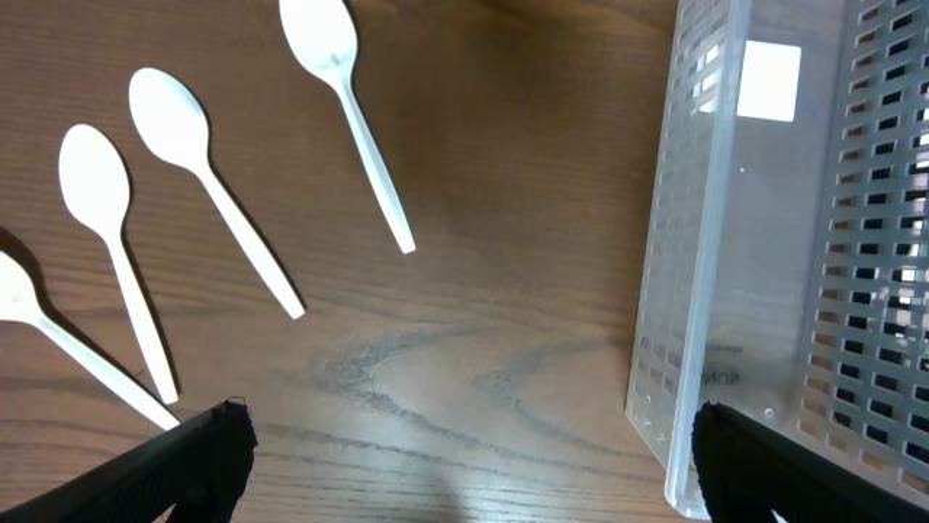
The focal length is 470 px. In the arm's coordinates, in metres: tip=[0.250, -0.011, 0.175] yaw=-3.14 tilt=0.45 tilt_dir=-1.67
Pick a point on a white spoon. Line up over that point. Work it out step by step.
White spoon: at (92, 172)
Going straight down, the gripper lands at: (449, 314)
Gap right in the picture ≈ -0.208 m
Gap up in the picture ≈ 0.080 m
Picture right, in the arm's axes = (cos(yaw), sin(yaw)) = (cos(-3.14), sin(-3.14)) = (-1.000, -0.002)
Picture up, in the arm's axes = (-sin(yaw), cos(yaw)) = (0.002, -1.000)
Move = gap right × picture right + gap up × picture up = -0.208 × (-1.000, -0.002) + 0.080 × (0.002, -1.000) = (0.208, -0.080) m
Target = tip + move = (0.250, -0.011) + (0.208, -0.080) = (0.458, -0.091) m
Distance to move = √(0.208² + (-0.080)²) = 0.223 m
Lined up before the move (within 0.02 m)? 0.223 ≥ 0.02, so no
